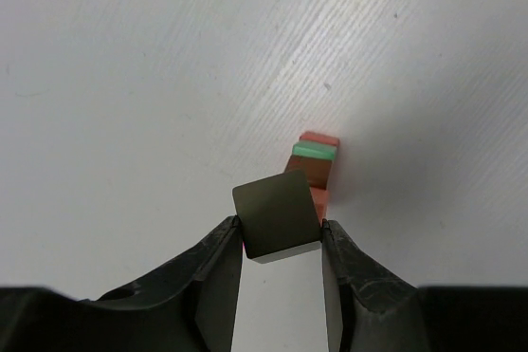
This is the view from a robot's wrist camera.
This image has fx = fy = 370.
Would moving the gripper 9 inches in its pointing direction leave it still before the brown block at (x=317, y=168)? No
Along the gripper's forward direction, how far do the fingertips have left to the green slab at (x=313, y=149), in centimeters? 10.7 centimeters ahead.
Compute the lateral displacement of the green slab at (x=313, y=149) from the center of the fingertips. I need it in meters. 0.017 meters right or so.
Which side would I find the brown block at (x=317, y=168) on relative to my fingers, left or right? Right!
